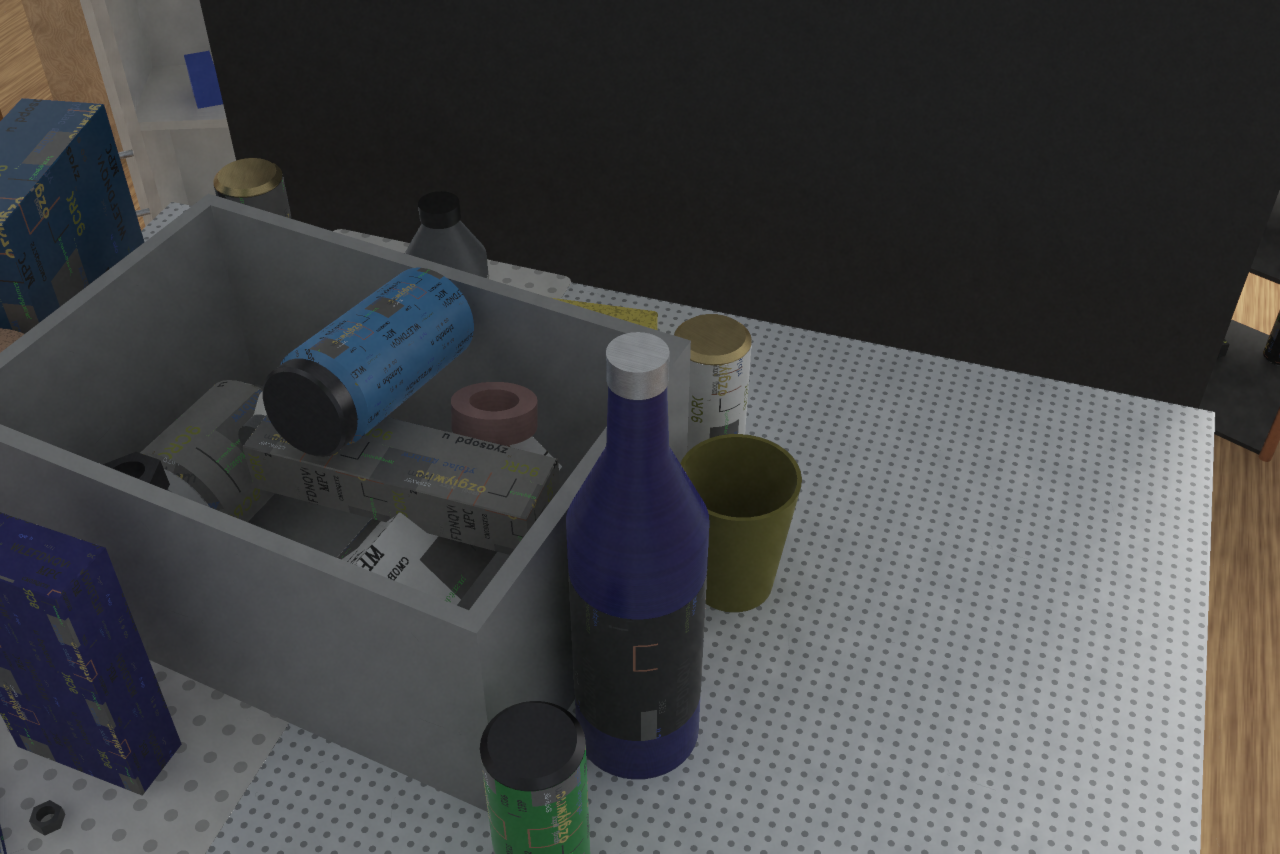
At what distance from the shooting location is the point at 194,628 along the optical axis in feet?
2.727

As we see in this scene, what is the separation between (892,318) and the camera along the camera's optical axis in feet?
4.142

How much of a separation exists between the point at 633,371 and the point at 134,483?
1.029 feet

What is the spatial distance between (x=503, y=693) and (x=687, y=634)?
10.6 cm

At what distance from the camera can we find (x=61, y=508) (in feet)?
2.661

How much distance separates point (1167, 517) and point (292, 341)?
25.73 inches

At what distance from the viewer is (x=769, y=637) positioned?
90.5cm

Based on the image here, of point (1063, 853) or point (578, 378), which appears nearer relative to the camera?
point (1063, 853)

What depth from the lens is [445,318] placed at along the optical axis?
2.868 feet

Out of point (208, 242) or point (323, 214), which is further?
point (323, 214)

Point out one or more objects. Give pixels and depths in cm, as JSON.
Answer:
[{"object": "box", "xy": [415, 480], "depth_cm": 82.0}, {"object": "cup", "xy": [742, 492], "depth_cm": 92.5}]

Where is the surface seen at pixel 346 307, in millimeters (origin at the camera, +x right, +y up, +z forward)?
(-209, 85, 977)

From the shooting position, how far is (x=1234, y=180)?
107.3cm

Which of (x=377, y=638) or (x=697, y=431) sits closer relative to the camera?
(x=377, y=638)

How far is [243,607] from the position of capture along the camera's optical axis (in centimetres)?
78.6

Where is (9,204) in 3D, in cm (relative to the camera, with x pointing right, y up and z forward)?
(-41.4, 14.6, 90.2)

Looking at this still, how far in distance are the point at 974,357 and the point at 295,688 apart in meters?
0.712

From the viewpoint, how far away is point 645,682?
0.760 m
